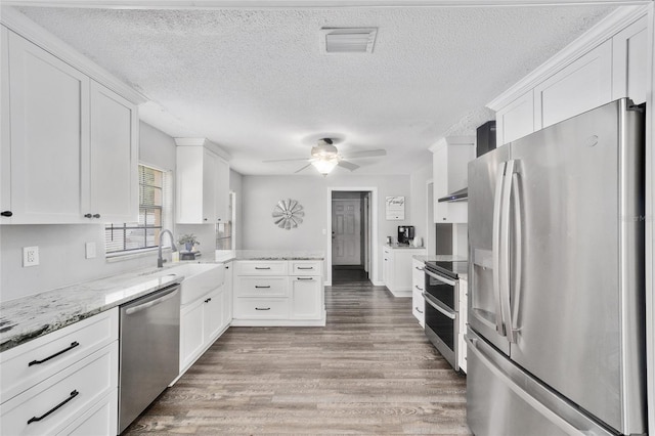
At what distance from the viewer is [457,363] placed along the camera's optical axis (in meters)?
2.61

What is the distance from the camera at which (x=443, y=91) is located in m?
2.28

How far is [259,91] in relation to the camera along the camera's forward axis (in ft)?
7.44

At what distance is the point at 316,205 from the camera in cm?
642

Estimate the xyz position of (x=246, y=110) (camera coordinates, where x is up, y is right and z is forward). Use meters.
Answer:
(0.95, -0.71, 2.65)

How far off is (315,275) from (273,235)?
2797mm

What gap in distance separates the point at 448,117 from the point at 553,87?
1.04 m

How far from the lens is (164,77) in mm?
2061

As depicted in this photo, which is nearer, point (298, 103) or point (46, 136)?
point (46, 136)

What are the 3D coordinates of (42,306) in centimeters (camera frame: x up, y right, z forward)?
(-47, -151, 160)

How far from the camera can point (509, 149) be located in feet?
4.80

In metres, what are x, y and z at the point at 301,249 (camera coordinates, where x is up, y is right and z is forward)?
(-0.66, -0.55, 6.42)

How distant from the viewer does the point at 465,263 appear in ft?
10.7

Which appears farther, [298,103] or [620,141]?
[298,103]

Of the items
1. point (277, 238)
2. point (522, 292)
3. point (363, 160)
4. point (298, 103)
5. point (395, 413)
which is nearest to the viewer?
point (522, 292)

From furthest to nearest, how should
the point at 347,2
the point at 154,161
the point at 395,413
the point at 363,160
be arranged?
the point at 363,160, the point at 154,161, the point at 395,413, the point at 347,2

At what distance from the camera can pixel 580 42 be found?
1577mm

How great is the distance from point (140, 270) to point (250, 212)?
3.70m

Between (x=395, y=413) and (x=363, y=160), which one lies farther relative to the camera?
(x=363, y=160)

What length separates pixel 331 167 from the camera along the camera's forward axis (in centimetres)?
360

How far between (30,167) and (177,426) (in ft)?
5.75

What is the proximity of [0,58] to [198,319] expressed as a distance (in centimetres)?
227

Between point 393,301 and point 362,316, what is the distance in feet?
3.37
